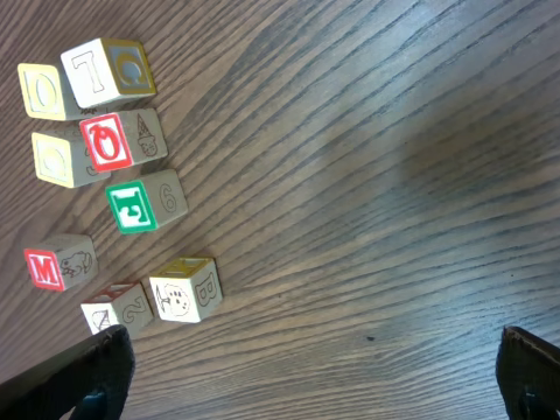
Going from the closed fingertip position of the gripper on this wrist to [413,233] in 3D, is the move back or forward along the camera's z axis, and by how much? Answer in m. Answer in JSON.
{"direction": "forward", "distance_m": 0.100}

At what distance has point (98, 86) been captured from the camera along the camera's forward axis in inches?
8.15

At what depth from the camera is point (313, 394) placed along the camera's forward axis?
0.847 feet

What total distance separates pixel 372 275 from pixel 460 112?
0.098 metres

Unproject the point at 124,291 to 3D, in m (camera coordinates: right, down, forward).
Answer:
(-0.109, 0.057, 0.277)

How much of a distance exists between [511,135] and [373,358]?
0.491ft

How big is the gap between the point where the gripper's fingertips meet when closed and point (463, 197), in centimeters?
12.4

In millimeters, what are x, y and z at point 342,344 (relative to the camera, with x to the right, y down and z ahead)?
(40, 85, 235)

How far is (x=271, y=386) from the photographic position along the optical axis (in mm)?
271

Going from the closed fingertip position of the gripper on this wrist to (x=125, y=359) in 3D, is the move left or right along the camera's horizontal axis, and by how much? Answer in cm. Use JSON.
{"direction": "left", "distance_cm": 4.6}

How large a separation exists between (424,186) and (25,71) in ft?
0.746

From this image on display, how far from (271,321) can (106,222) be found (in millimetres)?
138

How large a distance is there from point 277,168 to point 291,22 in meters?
0.075

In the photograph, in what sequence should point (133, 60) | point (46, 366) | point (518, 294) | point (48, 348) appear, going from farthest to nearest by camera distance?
1. point (48, 348)
2. point (133, 60)
3. point (518, 294)
4. point (46, 366)

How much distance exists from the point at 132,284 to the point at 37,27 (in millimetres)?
179

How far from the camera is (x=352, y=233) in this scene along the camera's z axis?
20.8 cm

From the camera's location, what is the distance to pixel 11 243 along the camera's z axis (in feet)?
1.100

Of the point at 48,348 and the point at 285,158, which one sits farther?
the point at 48,348

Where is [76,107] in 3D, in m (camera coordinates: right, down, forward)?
(-0.115, -0.058, 0.225)

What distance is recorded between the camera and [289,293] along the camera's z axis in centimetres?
23.8

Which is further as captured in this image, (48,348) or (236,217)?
(48,348)

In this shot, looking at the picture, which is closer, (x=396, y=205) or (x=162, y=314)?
(x=396, y=205)

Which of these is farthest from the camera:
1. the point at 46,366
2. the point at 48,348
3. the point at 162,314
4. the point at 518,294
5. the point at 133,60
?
the point at 48,348

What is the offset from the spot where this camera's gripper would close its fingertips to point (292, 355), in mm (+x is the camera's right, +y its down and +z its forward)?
(1, 63, 159)

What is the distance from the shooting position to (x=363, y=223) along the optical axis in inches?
8.02

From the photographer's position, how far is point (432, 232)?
0.190m

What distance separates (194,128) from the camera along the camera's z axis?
227mm
